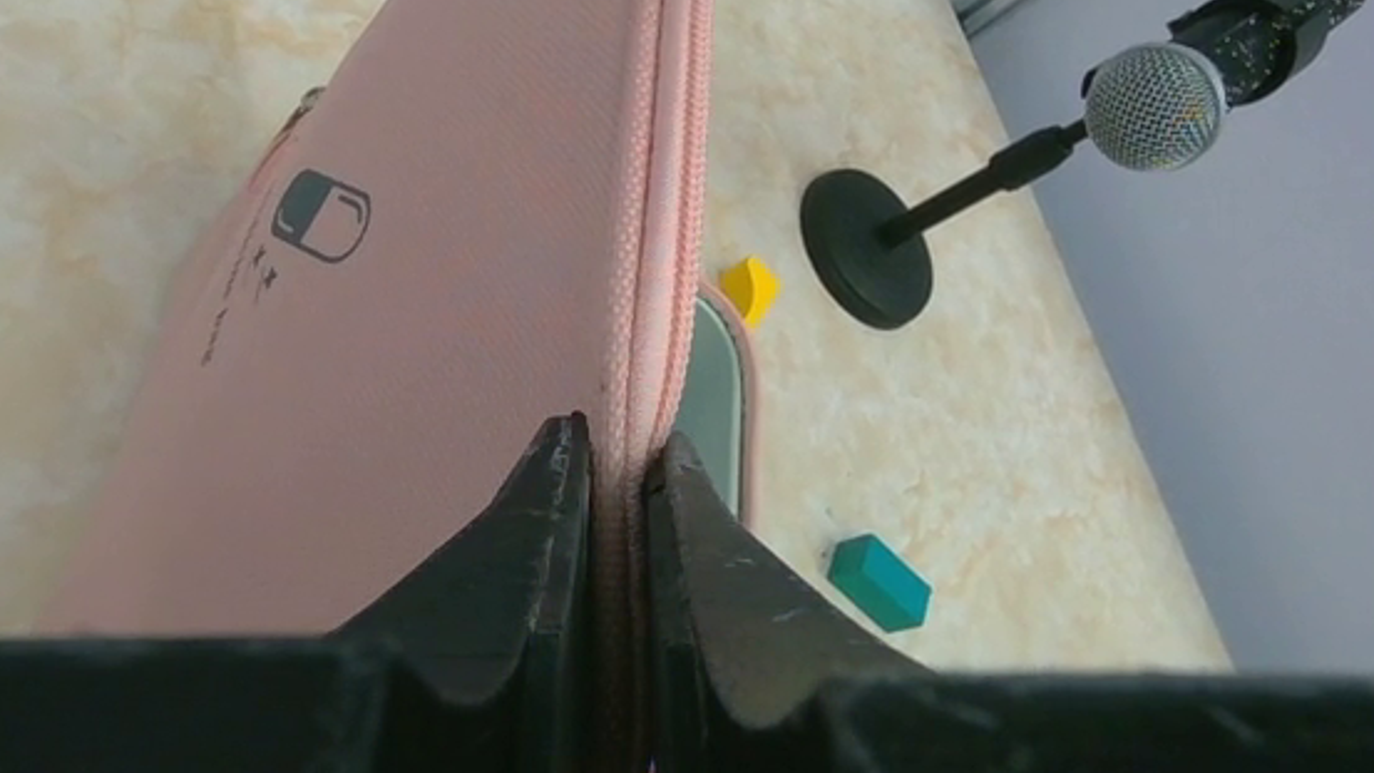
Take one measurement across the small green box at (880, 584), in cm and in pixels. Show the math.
Actual span ≈ 5.8 cm
Opposite edges: (838, 545), (920, 621)
Apparent span = √((920 − 838)² + (621 − 545)²) = 112 px
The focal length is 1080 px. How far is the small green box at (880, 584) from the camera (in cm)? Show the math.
Distance from the camera = focal length × actual span ÷ apparent span = 1080 × 5.8 ÷ 112 = 55.9 cm
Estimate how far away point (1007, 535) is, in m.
0.683
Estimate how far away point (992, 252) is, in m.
0.809
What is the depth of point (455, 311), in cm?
16.8
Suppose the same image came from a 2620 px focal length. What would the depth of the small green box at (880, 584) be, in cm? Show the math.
Distance from the camera = focal length × actual span ÷ apparent span = 2620 × 5.8 ÷ 112 = 135.7 cm
